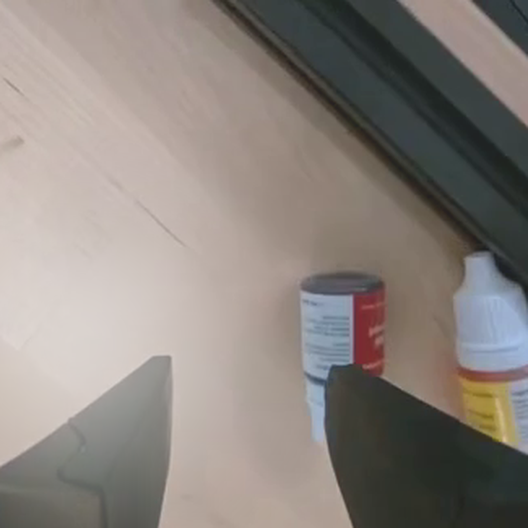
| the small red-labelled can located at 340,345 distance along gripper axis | 0.8 cm. |
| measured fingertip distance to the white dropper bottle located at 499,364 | 5.4 cm. |
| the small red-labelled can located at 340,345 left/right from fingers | Right: 1.9 cm. |
